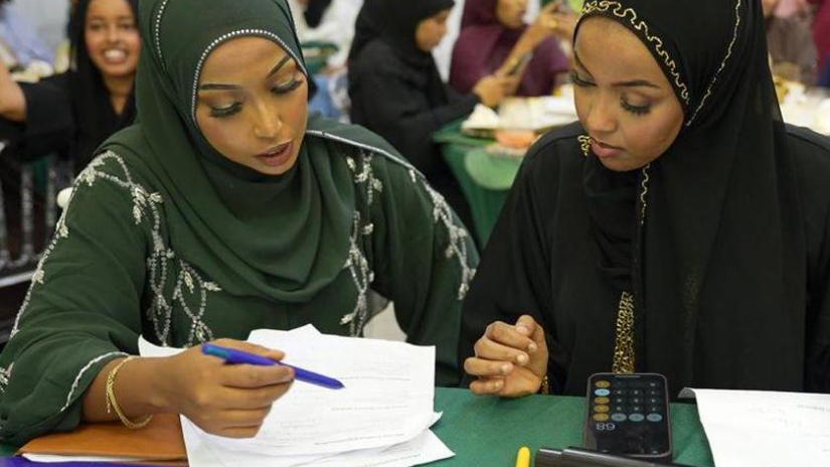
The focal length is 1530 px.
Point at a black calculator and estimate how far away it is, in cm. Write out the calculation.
Location: (629, 416)
Edge pixels: (588, 378), (672, 455)
Size in pixels = √((672 − 588)² + (455 − 378)²) = 114 px
True size ≈ 10.5 cm
Distance from the camera = focal length × true size / size in pixels = 1530 × 10.5 / 114 = 140.9 cm
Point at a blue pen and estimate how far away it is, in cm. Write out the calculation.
Location: (268, 362)
Edge pixels: (201, 346), (344, 385)
Size in pixels = √((344 − 201)² + (385 − 346)²) = 148 px
True size ≈ 12.9 cm
Distance from the camera = focal length × true size / size in pixels = 1530 × 12.9 / 148 = 133.4 cm
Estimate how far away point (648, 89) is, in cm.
151.4
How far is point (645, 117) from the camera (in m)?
1.524
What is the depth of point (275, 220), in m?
1.750
